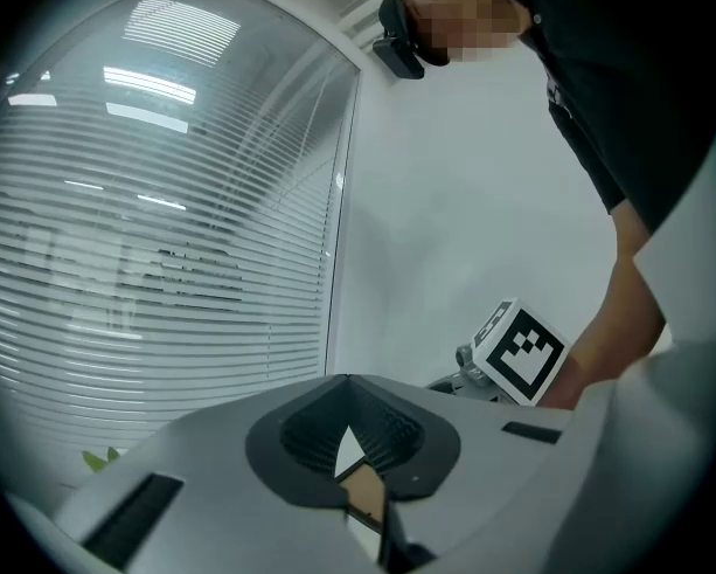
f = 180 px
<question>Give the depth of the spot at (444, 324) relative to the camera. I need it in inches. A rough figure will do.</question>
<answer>~16 inches</answer>
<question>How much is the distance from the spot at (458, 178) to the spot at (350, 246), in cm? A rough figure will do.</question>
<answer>~40 centimeters</answer>
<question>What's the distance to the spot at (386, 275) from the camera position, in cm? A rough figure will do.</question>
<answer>~51 centimeters</answer>
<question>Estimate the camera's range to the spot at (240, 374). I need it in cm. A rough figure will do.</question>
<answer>~32 centimeters</answer>
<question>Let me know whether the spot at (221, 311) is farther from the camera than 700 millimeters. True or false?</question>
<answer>false</answer>
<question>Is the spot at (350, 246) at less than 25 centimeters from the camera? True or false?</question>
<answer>false</answer>
